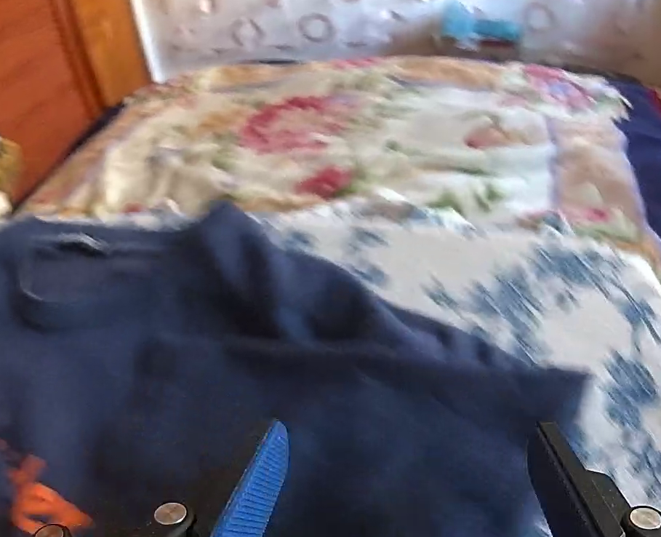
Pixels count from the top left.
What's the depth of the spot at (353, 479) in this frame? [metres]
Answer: 0.129 metres
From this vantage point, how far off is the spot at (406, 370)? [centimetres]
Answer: 15.0 centimetres
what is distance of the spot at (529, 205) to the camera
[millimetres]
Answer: 633 millimetres
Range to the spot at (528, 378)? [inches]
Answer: 5.6 inches
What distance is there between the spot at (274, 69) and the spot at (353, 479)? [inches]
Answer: 49.5 inches
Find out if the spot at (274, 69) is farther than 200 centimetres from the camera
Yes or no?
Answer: no
